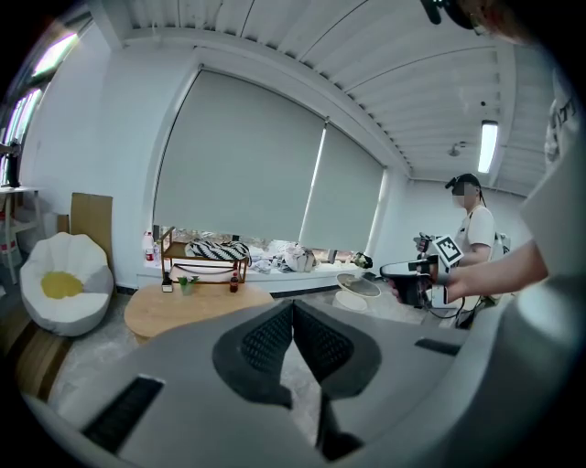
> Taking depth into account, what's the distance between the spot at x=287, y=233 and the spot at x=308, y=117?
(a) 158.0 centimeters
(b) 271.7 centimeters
(a) 158.0 centimeters
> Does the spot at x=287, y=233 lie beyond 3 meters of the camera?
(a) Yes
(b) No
(b) No
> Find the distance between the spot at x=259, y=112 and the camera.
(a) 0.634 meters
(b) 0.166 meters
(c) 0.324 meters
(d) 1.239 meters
(d) 1.239 meters
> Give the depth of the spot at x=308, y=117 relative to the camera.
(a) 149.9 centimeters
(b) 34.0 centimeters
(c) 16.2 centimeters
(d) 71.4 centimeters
(a) 149.9 centimeters
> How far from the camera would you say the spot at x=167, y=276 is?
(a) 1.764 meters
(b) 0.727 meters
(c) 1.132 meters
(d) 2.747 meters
(b) 0.727 meters
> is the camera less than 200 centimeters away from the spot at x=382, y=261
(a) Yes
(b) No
(b) No
